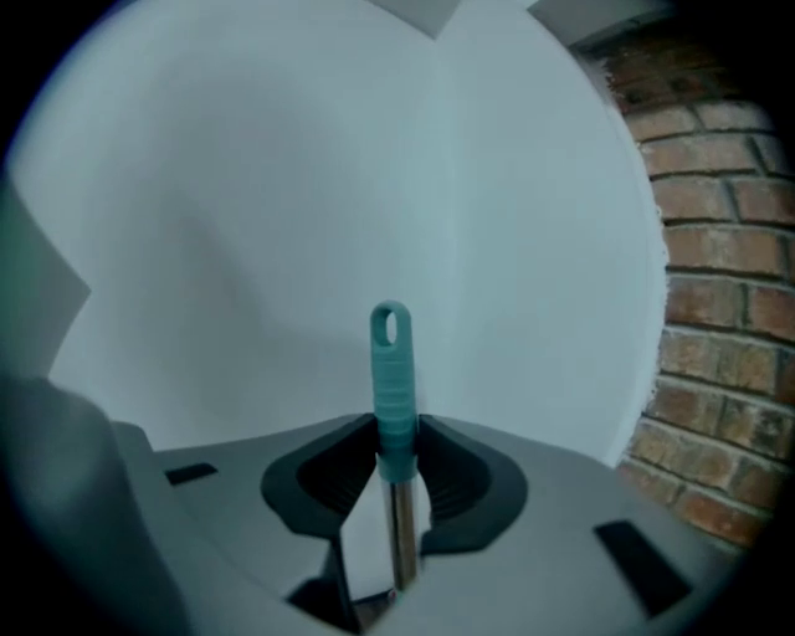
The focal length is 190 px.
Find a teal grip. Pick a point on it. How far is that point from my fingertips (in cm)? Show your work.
Where the fingertips would meet: at (387, 406), depth: about 10.7 cm
Teal grip: at (394, 404), depth: about 9.6 cm
Ahead = object depth - fingertip depth = 9.6 - 10.7 = -1.1 cm
Right of the fingertips: about 0.5 cm
Down from the fingertips: about -0.7 cm
Total distance = sqrt(ahead^2 + right^2 + down^2) = sqrt((-1.1)^2 + 0.5^2 + (-0.7)^2) = 1.4 cm
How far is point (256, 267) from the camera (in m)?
0.117
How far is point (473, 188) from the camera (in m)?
0.134
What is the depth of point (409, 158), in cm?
14.8
